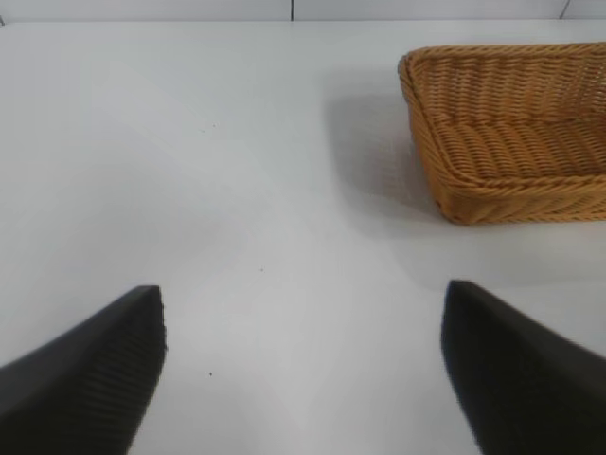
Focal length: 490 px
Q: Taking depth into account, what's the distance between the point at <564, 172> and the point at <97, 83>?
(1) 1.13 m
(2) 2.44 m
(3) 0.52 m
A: (3) 0.52 m
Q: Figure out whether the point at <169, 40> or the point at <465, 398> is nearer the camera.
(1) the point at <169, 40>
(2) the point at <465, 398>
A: (2) the point at <465, 398>
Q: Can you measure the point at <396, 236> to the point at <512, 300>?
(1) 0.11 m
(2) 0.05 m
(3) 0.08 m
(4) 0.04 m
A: (1) 0.11 m
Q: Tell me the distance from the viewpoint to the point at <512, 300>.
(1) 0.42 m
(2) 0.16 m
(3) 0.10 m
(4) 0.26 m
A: (1) 0.42 m
